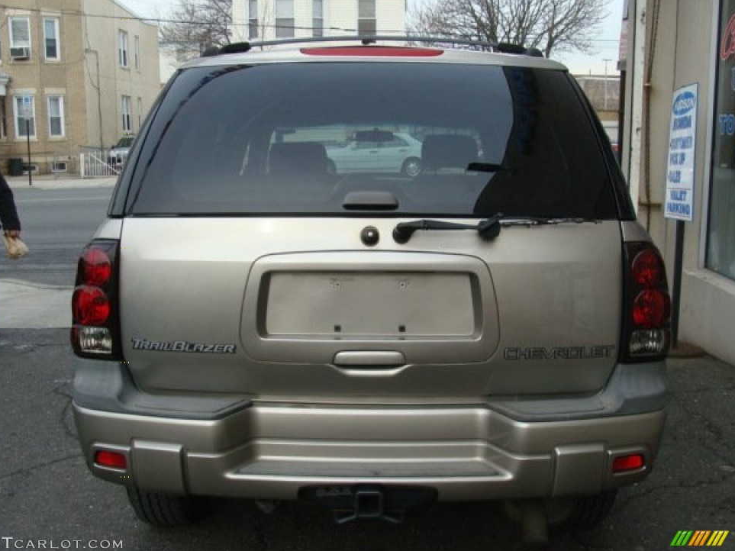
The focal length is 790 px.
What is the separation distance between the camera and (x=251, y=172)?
8.72 feet

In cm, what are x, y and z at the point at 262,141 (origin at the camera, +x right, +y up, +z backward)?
(-36, 47, -276)

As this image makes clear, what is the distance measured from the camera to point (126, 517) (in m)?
3.46

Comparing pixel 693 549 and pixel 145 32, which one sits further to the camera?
pixel 145 32

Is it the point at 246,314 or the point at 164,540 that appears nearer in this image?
the point at 246,314

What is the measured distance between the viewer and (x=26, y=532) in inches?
131

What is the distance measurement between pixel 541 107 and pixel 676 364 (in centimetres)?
353

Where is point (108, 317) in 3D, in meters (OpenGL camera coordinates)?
(-0.84, -0.14, -2.57)

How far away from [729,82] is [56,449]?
5.22 meters

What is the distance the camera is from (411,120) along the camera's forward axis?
282cm

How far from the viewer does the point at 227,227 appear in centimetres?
253

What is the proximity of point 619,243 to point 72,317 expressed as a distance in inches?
71.8

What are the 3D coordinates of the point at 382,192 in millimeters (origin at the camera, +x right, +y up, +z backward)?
(47, 266, -2553)

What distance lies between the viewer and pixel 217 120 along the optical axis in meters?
2.78

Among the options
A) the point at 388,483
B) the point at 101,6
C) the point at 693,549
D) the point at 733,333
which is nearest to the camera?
the point at 388,483

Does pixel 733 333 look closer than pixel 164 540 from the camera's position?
No

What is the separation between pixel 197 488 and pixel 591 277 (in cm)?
142

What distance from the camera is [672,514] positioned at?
348 centimetres

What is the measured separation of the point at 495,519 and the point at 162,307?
5.95 ft

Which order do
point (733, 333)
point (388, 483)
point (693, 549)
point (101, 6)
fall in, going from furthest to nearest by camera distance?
1. point (101, 6)
2. point (733, 333)
3. point (693, 549)
4. point (388, 483)

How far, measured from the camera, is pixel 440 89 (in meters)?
2.83

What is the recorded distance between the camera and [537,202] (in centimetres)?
260

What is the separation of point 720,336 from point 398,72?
393 centimetres
